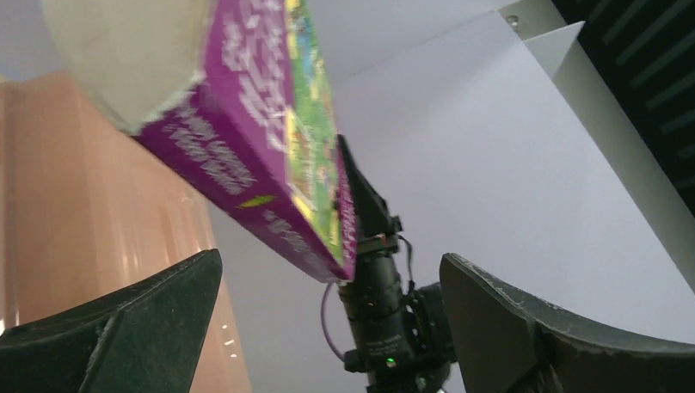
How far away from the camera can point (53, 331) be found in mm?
71

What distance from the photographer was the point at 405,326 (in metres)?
0.327

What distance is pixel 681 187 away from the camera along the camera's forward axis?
1933 millimetres

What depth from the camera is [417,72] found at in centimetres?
90.5

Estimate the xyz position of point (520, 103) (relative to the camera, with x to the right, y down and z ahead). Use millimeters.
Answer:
(395, -211, 841)

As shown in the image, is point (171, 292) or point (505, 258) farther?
point (505, 258)

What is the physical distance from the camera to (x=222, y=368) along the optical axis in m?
0.390

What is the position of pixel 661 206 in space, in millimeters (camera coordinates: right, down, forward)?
(1667, 55, 1949)

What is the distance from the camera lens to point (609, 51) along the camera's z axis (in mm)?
2152

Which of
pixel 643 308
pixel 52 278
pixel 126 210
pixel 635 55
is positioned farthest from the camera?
pixel 635 55

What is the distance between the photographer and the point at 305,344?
801mm

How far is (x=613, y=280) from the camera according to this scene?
71.6 centimetres

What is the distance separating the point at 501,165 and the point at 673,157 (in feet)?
5.862

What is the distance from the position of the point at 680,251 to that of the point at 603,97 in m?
0.923

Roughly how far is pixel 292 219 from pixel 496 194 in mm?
744

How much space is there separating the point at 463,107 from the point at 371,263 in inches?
25.89

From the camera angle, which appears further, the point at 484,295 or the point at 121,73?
the point at 484,295
